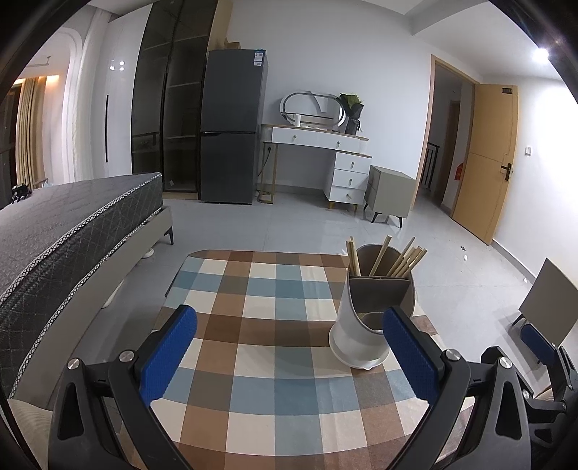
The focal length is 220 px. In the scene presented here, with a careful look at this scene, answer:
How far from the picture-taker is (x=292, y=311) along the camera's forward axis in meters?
0.433

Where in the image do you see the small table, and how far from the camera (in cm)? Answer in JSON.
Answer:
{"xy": [252, 274], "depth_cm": 52.4}

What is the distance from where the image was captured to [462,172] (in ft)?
7.524

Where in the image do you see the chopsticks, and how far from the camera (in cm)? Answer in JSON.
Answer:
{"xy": [393, 269], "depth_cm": 32.4}

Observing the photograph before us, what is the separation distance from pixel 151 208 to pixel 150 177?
6.24 inches

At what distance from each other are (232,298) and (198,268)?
0.137 m

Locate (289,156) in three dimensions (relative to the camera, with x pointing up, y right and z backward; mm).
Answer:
(968, 13, -2246)

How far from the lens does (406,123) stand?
6.442ft

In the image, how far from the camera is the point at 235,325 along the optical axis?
1.260ft

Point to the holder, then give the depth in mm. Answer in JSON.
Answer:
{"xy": [365, 325], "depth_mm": 270}

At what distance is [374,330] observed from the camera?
0.288 m

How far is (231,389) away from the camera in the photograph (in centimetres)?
27.0

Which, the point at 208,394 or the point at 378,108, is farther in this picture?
the point at 378,108

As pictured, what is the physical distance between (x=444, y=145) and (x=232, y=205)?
4046mm

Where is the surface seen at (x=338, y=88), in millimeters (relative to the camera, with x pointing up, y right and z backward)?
(1610, 511, -1811)

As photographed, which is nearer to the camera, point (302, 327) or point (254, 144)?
point (302, 327)

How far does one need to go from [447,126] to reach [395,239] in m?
3.411

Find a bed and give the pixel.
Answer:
(72, 231)

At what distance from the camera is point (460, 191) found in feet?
7.764

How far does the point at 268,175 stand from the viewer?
2251mm

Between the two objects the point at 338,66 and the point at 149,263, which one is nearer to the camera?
the point at 149,263
